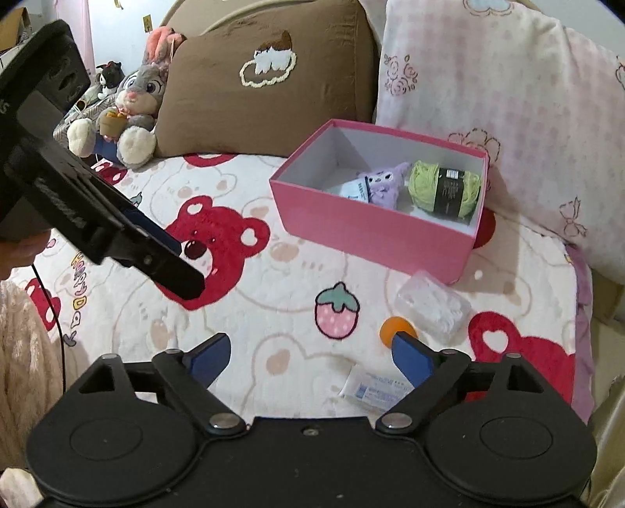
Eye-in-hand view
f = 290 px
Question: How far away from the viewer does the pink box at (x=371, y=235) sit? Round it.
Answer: 37 cm.

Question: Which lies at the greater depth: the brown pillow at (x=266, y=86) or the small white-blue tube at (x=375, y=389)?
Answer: The brown pillow.

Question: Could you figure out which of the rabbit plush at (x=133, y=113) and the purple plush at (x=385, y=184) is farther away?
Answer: The rabbit plush.

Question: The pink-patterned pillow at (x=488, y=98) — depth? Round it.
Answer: 32 cm.

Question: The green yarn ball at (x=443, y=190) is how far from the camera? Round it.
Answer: 39 cm.

